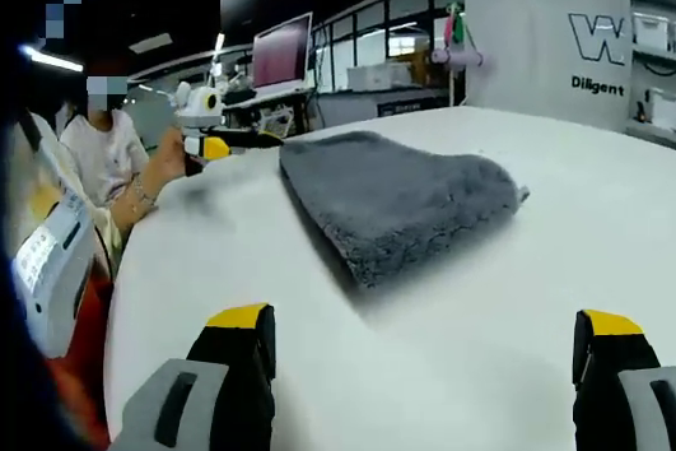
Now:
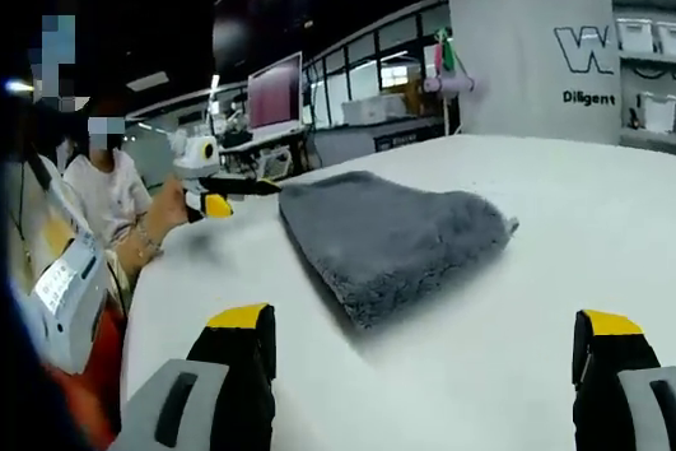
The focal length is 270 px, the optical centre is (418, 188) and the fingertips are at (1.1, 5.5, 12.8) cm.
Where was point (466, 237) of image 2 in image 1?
[478, 199]
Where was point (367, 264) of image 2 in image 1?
[373, 221]
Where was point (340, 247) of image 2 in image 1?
[344, 203]
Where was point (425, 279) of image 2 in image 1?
[435, 238]
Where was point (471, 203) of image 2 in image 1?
[484, 166]
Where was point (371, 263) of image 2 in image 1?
[377, 219]
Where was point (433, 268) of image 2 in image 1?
[444, 227]
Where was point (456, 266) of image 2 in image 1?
[466, 228]
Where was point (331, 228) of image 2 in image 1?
[334, 185]
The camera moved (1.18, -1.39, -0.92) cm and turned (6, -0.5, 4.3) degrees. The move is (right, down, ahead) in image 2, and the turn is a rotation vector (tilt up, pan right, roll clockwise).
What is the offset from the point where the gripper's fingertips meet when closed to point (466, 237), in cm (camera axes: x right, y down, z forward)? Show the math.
Same point in image 1: (478, 199)
Lens distortion: small
Without the rotation = (478, 199) rotated by (-6, 0.5, -4.3) degrees = (483, 223)
Parallax in x = 483 - 466 = 17 px
Pixels from centre = 483 - 418 = 65 px
Depth = (focal length · move right - pixels from centre · move ahead) / parallax = (270 · 1.18 - 65 · (-0.92)) / 17 = (318.6 - (-59.8)) / 17 = 378.4 / 17 = 22.3 cm
Right of the camera = (x - centre x) · depth / focal length = (466 - 418) · 22.3 / 270 = 4.0 cm
Down from the camera = (y - centre y) · depth / focal length = (237 - 188) · 22.3 / 270 = 4.0 cm
Offset = (right, down, depth) - fingertips = (4.0, 4.0, 22.3) - (1.1, 5.5, 12.8) = (2.9, -1.5, 9.5) cm
Between the fingers? no
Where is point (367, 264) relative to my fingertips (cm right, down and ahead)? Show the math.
Same point in image 1: (373, 221)
Lens distortion: too large to triangulate
Estimated depth ≈ 20.5 cm
Right of the camera ≈ -4.1 cm
Down from the camera ≈ 6.0 cm
Offset = (right, down, depth) - fingertips = (-4.1, 6.0, 20.5) - (1.1, 5.5, 12.8) = (-5.2, 0.5, 7.7) cm
Between the fingers? no
